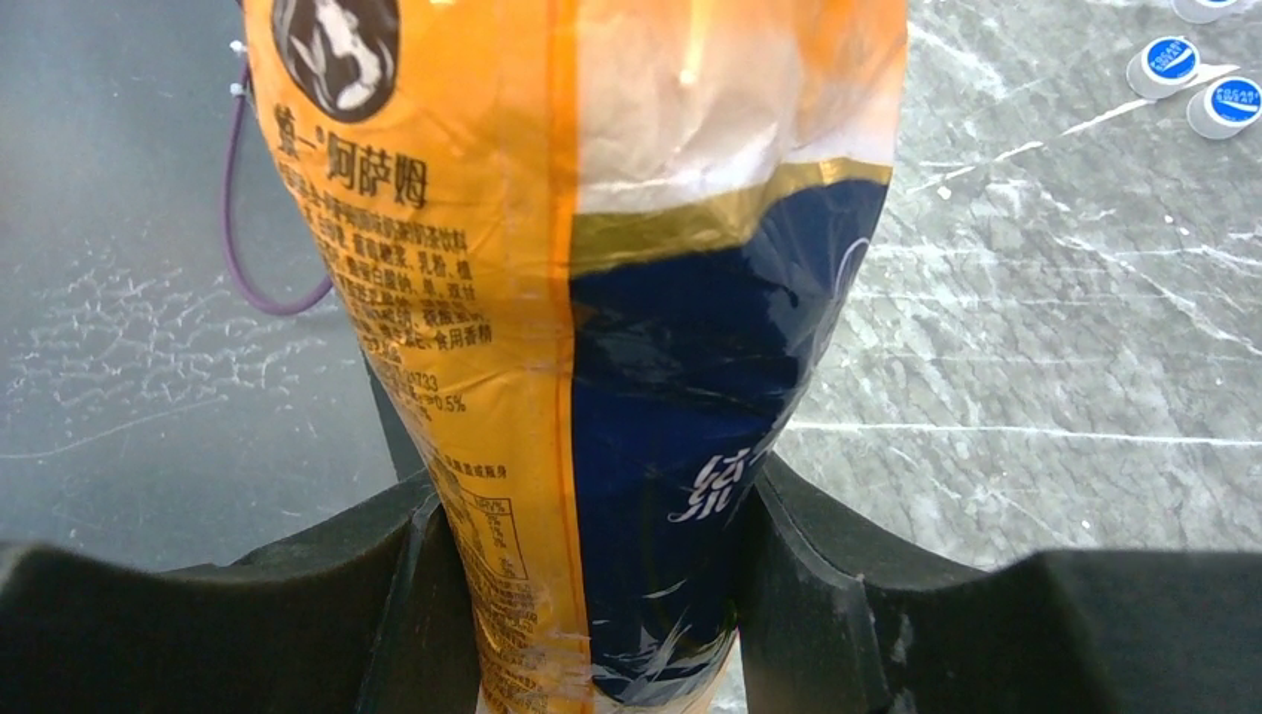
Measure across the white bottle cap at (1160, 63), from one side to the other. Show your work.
True span ≈ 3.1 cm
Opposite edges: (1146, 46), (1181, 88)
Span in the image = √((1181 − 1146)² + (88 − 46)²) = 55 px
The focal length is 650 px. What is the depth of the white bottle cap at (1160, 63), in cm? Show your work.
Depth = focal length × true span / span in the image = 650 × 3.1 / 55 = 36.6 cm
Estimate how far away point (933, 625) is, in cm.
4.8
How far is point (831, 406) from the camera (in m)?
0.379
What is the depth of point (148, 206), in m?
0.464
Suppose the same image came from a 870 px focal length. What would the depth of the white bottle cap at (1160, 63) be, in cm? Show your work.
Depth = focal length × true span / span in the image = 870 × 3.1 / 55 = 49.0 cm
